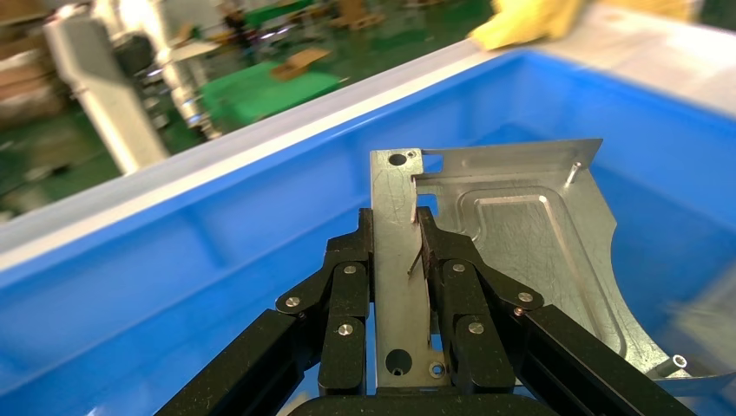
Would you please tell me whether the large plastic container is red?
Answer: No, it isn't.
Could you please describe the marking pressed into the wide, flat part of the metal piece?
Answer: A raised, rounded outline
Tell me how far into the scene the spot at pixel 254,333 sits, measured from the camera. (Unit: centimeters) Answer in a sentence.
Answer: The depth is 9.5 centimeters.
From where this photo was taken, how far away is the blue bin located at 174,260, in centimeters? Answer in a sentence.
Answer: I'd say 25.7 centimeters.
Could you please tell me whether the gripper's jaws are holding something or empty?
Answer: Holding something
